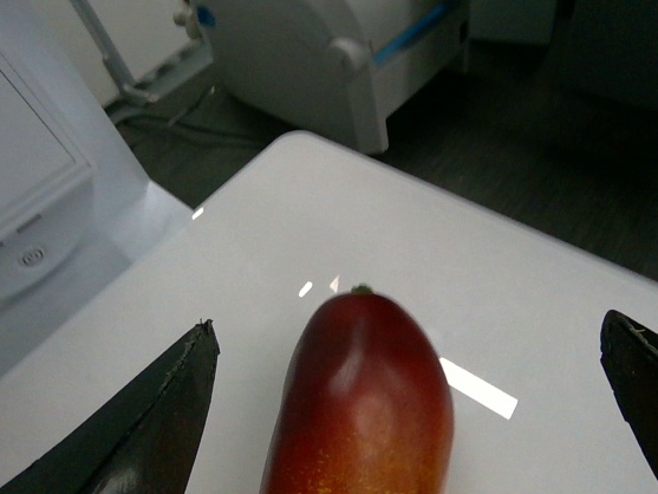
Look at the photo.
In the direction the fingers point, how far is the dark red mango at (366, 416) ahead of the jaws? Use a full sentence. Depth-wise, along the approach, the dark red mango at (366, 416) lies in front of the fingers by 24mm.
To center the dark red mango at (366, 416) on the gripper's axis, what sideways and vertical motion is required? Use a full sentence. You point straight at the dark red mango at (366, 416) after moving 7mm to the left and 61mm down.
